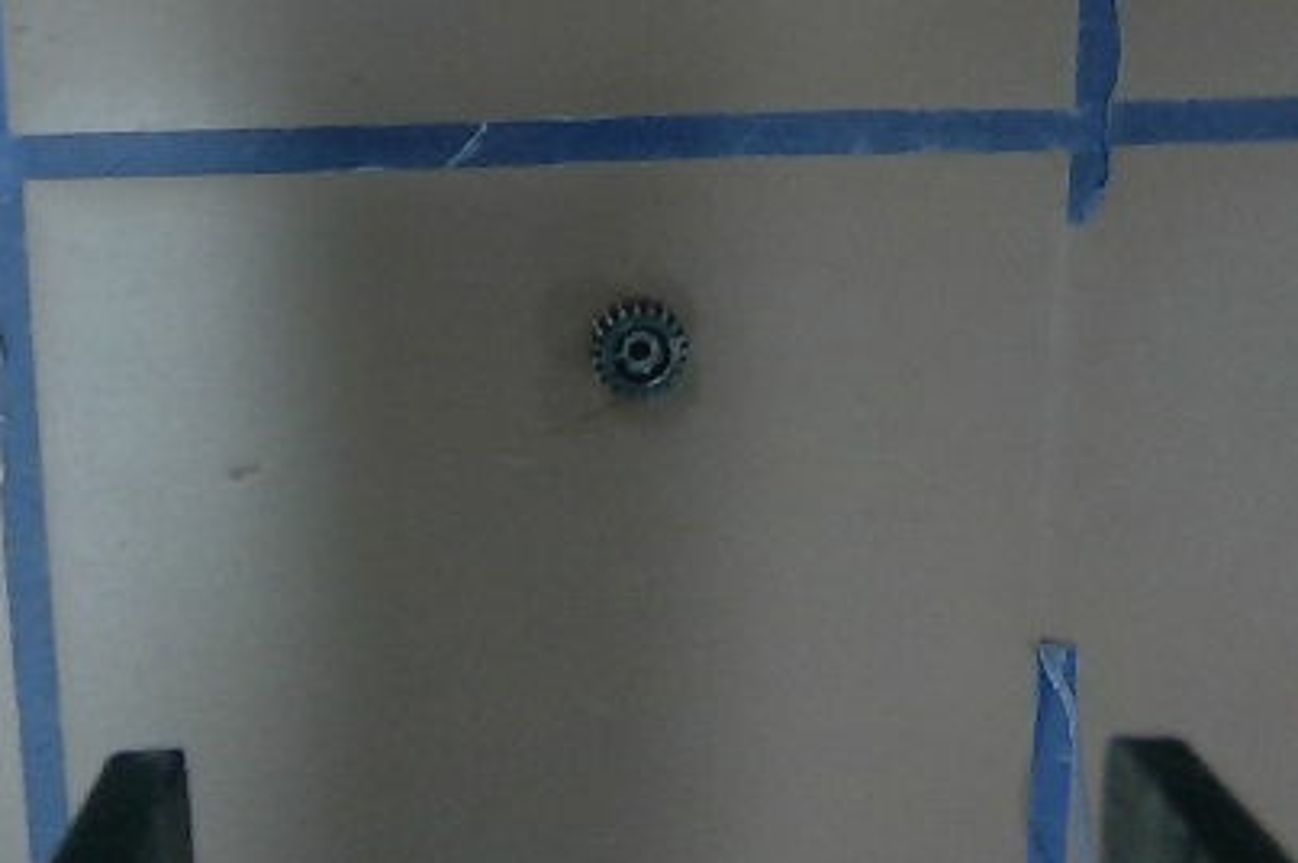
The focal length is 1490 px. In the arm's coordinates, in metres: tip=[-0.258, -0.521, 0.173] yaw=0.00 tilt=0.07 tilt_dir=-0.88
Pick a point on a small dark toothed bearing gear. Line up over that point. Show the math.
Small dark toothed bearing gear: pixel (636, 336)
Spot straight below the gripper: (547, 361)
Error right in the picture ≈ 0.020 m
Error up in the picture ≈ 0.006 m
Picture right, in the arm's axes = (cos(yaw), sin(yaw)) = (cos(0.00), sin(0.00)) = (1.000, 0.000)
Picture up, in the arm's axes = (-sin(yaw), cos(yaw)) = (0.000, 1.000)
Move = error right × picture right + error up × picture up = 0.020 × (1.000, 0.000) + 0.006 × (0.000, 1.000) = (0.020, 0.006) m
Goal = tip + move = (-0.258, -0.521) + (0.020, 0.006) = (-0.238, -0.515) m
Length of the move = √(0.020² + 0.006²) = 0.021 m
Lined up to begin with (within 0.02 m)? 0.021 ≥ 0.02, so no
